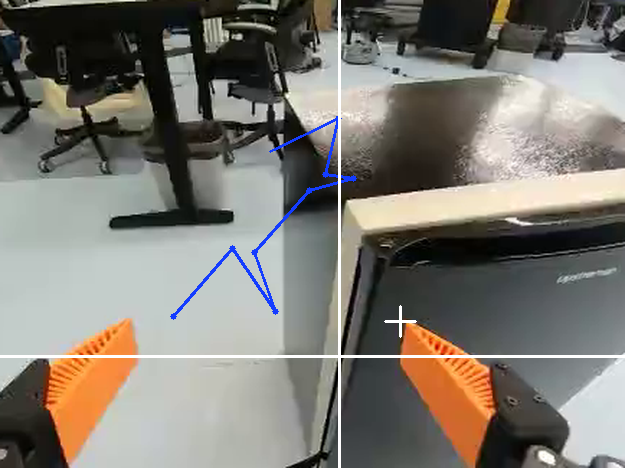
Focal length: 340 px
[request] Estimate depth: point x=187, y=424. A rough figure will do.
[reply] Depth: 35 inches.
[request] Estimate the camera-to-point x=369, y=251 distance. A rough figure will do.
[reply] Its depth is about 13 inches.
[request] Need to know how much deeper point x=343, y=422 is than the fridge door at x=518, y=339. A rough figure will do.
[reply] by 3 inches
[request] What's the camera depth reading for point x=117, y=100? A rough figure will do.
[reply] Approximately 91 inches.
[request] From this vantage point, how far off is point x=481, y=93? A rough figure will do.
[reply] It's 24 inches away.
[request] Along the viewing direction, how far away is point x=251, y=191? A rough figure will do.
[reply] Roughly 70 inches.
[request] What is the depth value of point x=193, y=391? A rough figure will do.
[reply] That's 37 inches.
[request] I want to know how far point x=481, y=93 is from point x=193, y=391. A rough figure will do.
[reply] 39 inches
